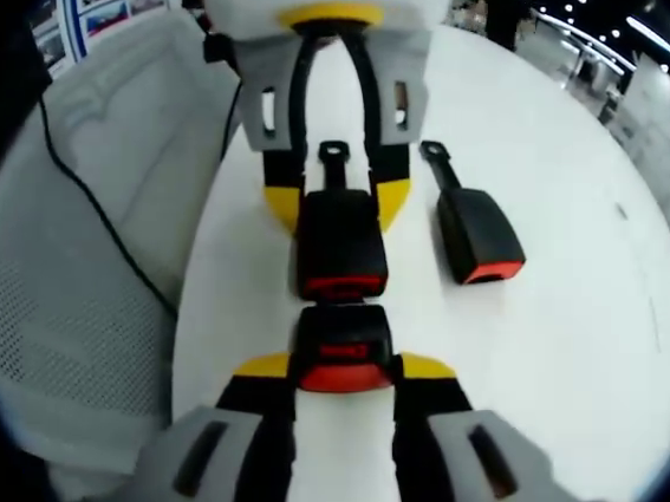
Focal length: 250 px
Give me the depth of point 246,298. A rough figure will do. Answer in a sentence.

The range from the camera to point 246,298 is 16 cm.

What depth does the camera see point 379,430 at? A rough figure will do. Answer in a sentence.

Looking through the camera, point 379,430 is about 12 cm away.

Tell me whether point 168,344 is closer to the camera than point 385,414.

no

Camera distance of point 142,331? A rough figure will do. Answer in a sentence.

Point 142,331 lies at roughly 13 cm from the camera.

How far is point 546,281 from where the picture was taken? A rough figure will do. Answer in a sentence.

By my estimate, point 546,281 is 16 cm from the camera.

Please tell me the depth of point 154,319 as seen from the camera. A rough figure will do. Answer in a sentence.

The depth of point 154,319 is 15 cm.

